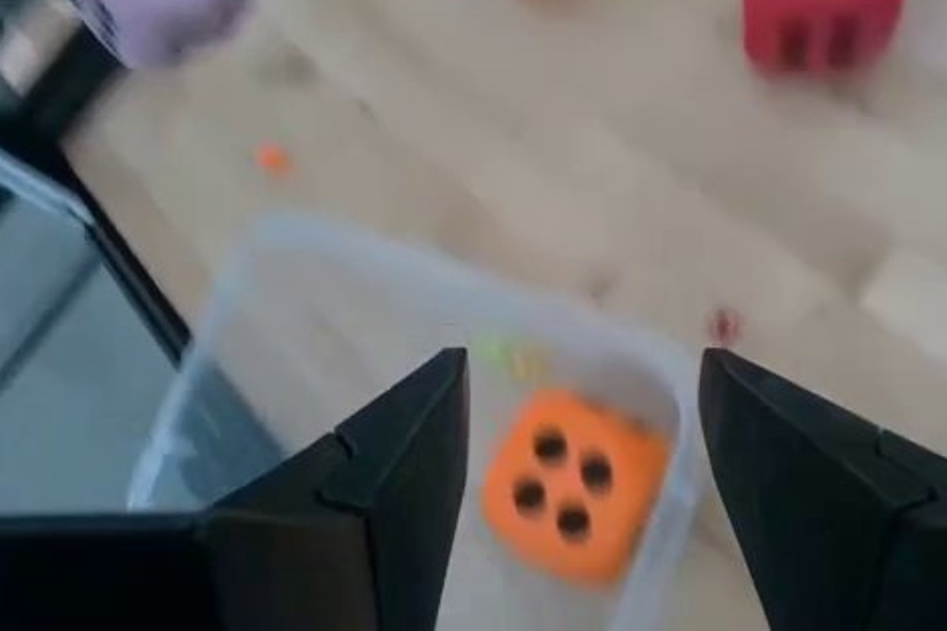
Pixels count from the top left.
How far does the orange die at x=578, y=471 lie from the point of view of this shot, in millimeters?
311 millimeters
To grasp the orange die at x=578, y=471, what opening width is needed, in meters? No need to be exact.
0.08 meters
